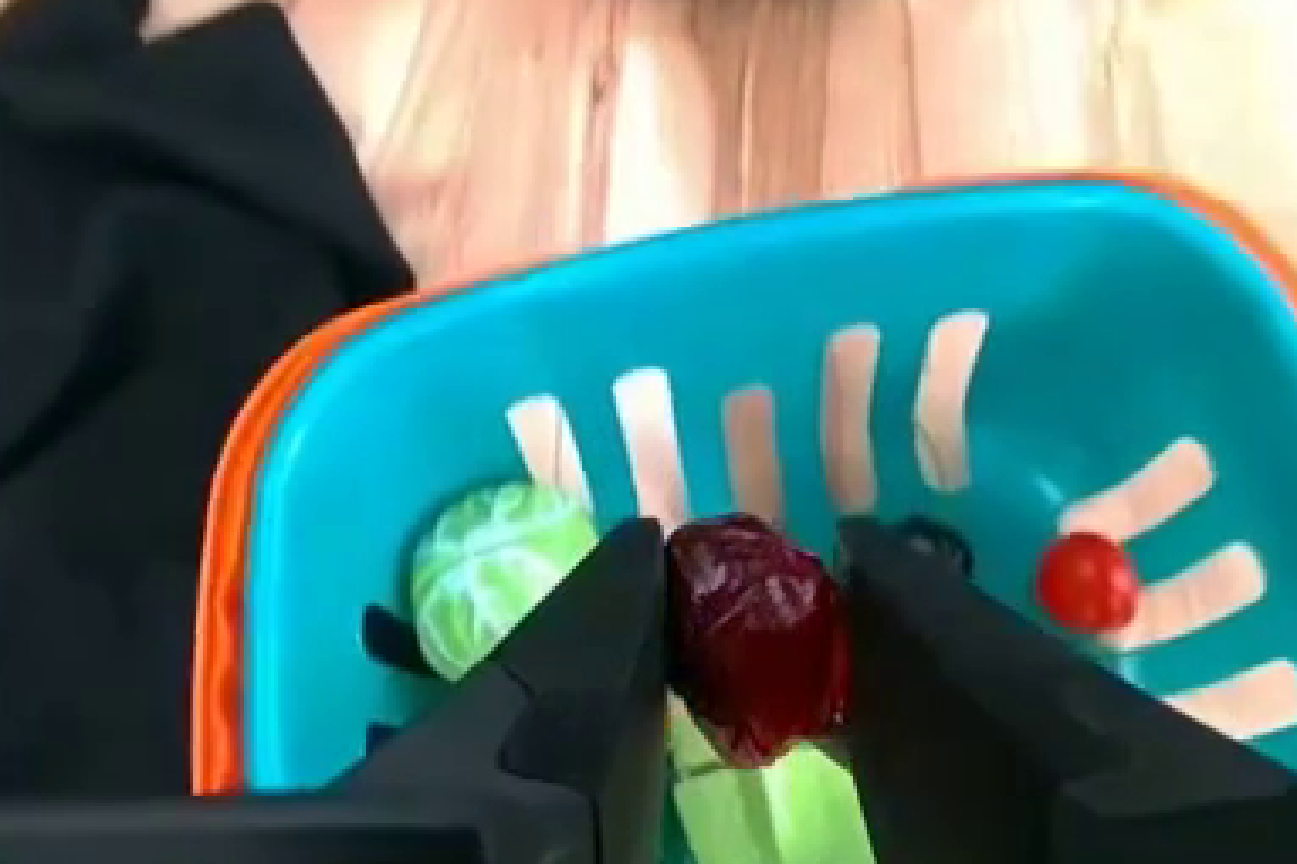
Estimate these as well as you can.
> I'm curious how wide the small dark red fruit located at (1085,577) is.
The physical width of the small dark red fruit located at (1085,577) comes out to 2.4 cm.
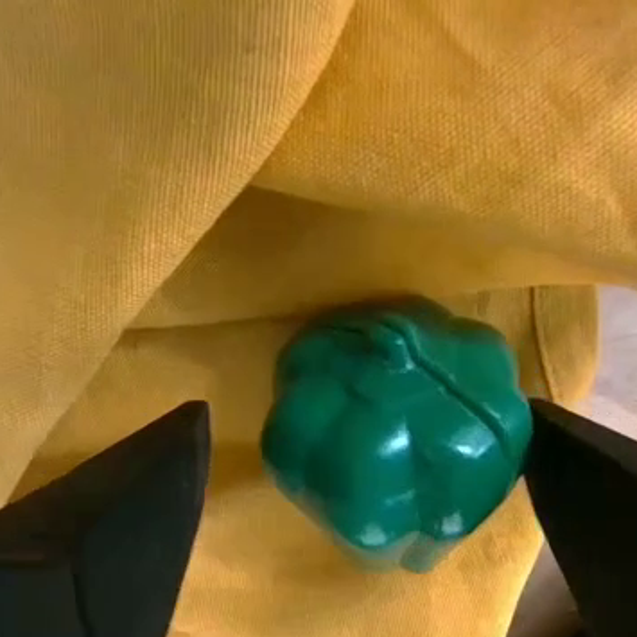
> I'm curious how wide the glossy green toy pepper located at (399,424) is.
The physical width of the glossy green toy pepper located at (399,424) comes out to 4.3 cm.
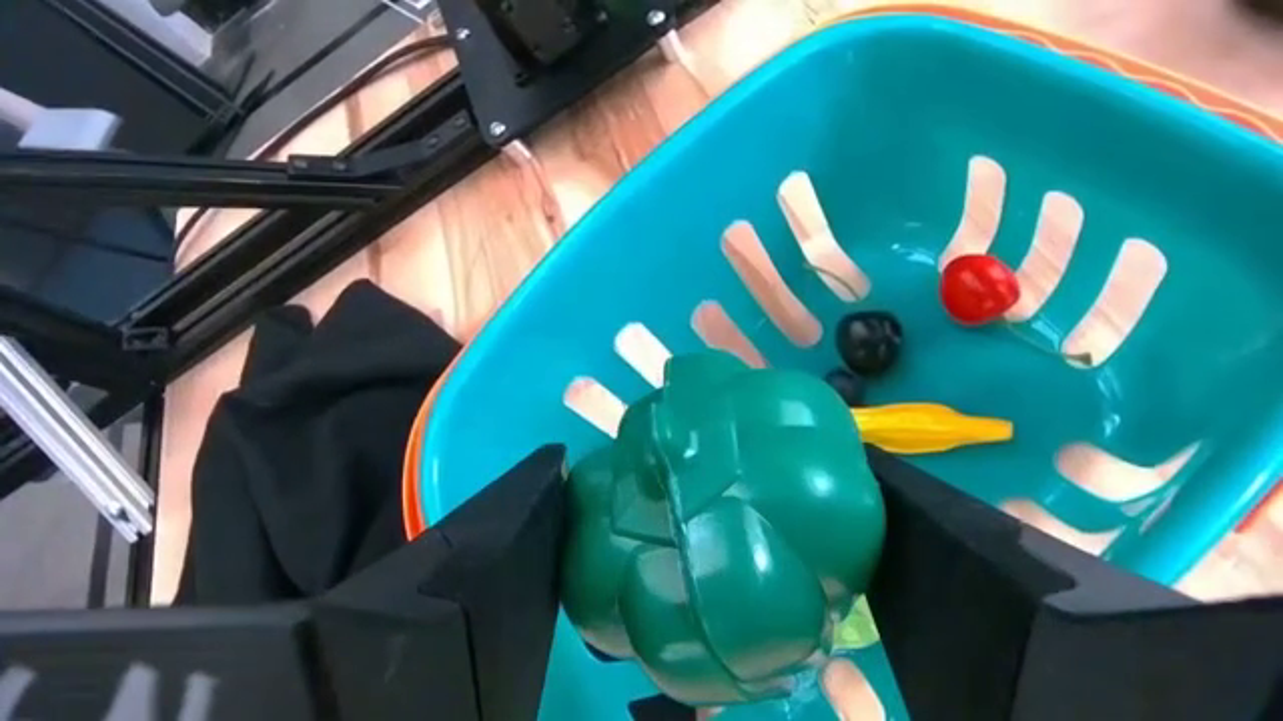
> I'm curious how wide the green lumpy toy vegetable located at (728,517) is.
The physical width of the green lumpy toy vegetable located at (728,517) comes out to 4.0 cm.
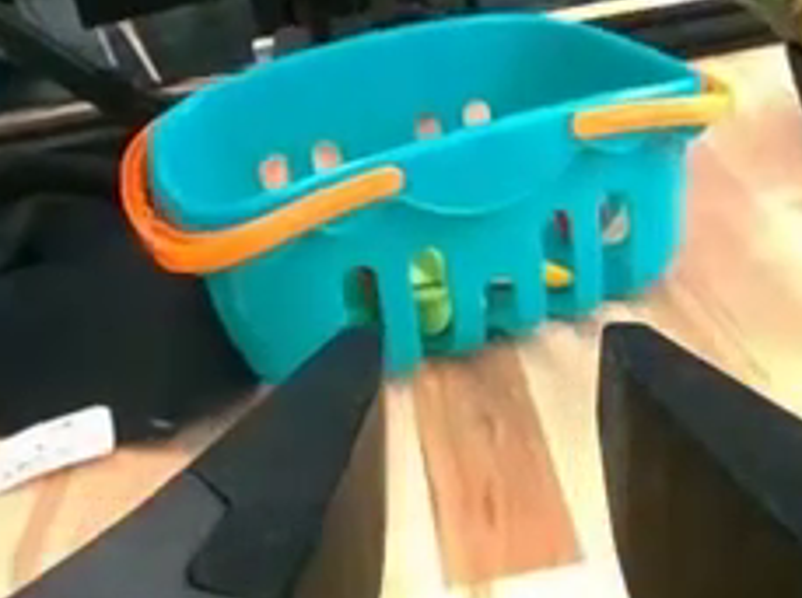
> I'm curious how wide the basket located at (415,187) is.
The physical width of the basket located at (415,187) comes out to 21.7 cm.
